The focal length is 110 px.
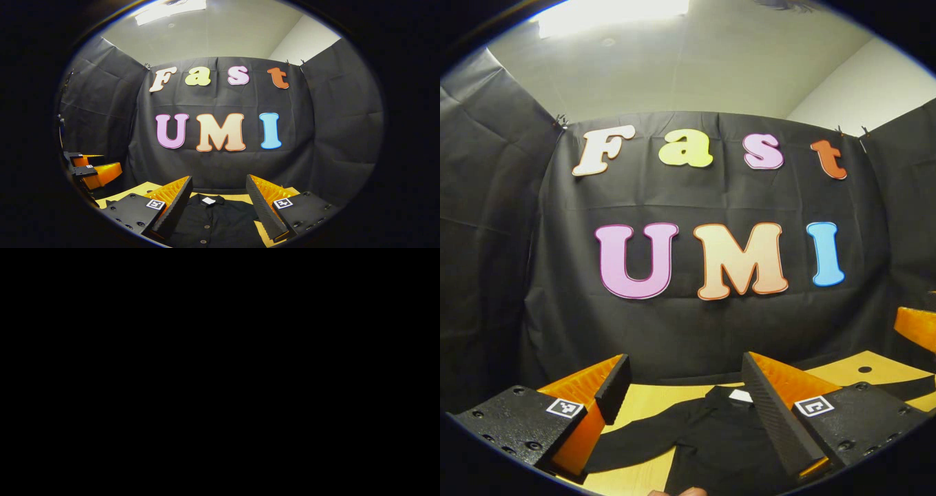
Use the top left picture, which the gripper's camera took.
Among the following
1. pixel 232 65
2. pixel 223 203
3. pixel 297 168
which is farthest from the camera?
pixel 232 65

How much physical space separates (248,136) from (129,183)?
123.0 cm

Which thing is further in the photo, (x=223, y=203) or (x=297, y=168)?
(x=297, y=168)

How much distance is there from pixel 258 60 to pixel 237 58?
0.234 meters

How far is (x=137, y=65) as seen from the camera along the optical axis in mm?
805

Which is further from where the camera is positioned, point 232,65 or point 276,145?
point 232,65

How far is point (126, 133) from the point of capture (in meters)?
0.805

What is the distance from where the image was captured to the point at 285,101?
80.1 centimetres

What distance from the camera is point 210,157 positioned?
797 mm

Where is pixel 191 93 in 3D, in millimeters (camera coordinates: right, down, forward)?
(-217, -391, 875)

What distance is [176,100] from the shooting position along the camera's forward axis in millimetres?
870

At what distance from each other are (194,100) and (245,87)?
17.11 inches

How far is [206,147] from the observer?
80.0cm

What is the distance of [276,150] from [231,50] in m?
1.811

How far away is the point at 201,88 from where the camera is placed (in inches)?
34.53

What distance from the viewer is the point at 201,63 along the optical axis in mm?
916

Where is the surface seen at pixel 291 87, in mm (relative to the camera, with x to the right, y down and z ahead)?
(698, -511, 816)

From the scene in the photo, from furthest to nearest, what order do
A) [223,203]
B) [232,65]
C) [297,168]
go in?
[232,65], [297,168], [223,203]

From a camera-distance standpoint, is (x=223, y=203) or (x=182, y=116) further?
(x=182, y=116)

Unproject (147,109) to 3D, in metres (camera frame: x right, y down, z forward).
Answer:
(-0.629, -0.262, 0.868)

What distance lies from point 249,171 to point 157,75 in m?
1.342

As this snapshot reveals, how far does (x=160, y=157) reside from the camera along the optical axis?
825 millimetres

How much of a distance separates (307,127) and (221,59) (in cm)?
108.4
